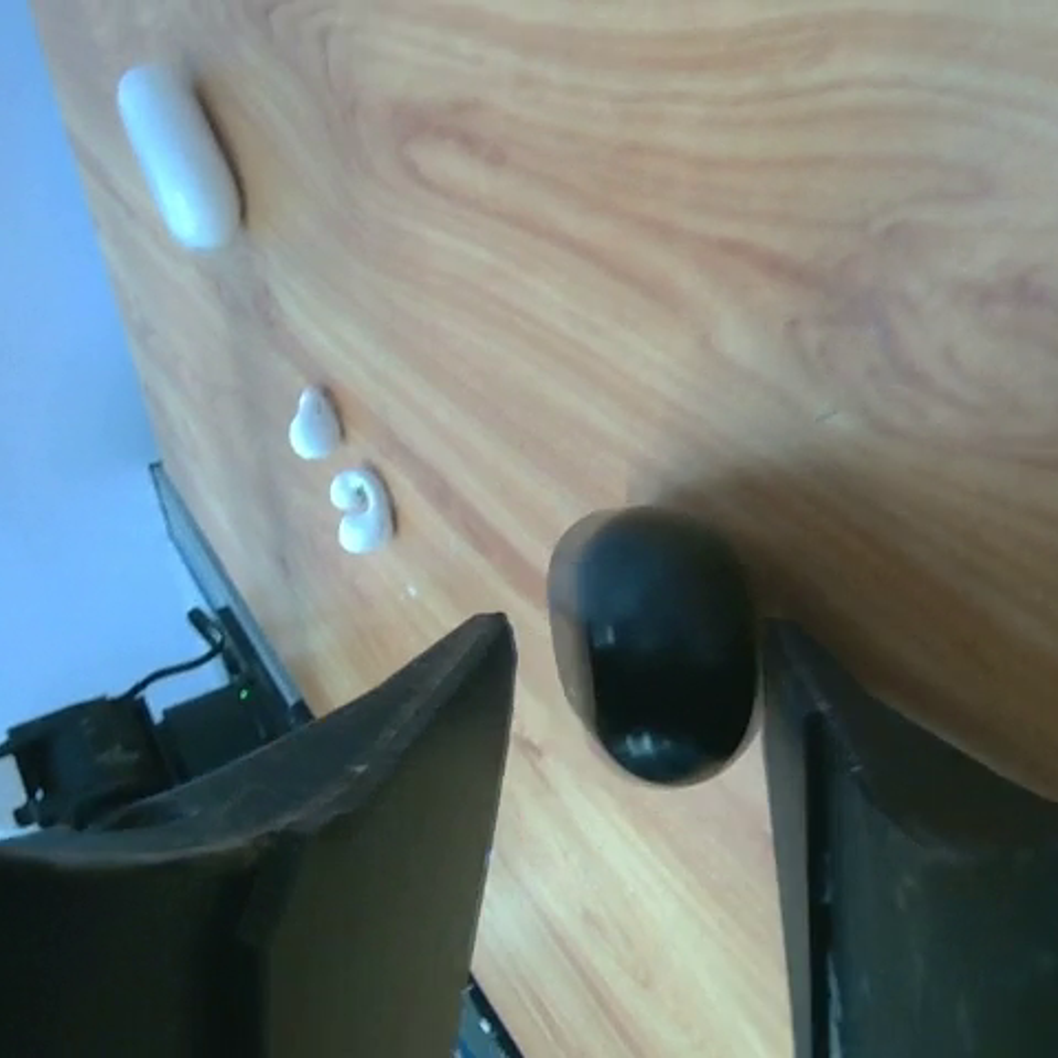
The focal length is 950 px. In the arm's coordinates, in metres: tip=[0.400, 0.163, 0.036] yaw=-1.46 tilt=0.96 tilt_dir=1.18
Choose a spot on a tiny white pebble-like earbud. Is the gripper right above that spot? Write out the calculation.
Tiny white pebble-like earbud: pixel (318, 424)
Going straight down, the gripper lands at: (631, 637)
Gap right in the image ~ -0.202 m
Gap up in the image ~ -0.027 m (measured in the arm's xy plane; from this camera angle, the point appears above the landing spot)
Image right, in the arm's axes = (cos(yaw), sin(yaw)) = (cos(-1.46), sin(-1.46)) = (0.111, -0.994)
Image up, in the arm's axes = (-sin(yaw), cos(yaw)) = (0.994, 0.111)
Move = gap right * image right + gap up * image up = -0.202 * (0.111, -0.994) + (-0.027) * (0.994, 0.111) = (-0.049, 0.198) m
New position = tip + move = (0.400, 0.163) + (-0.049, 0.198) = (0.351, 0.361) m
Length of the move = sqrt((-0.049)**2 + 0.198**2) = 0.204 m
Lined up (within 0.02 m)? 0.204 >= 0.02, so no
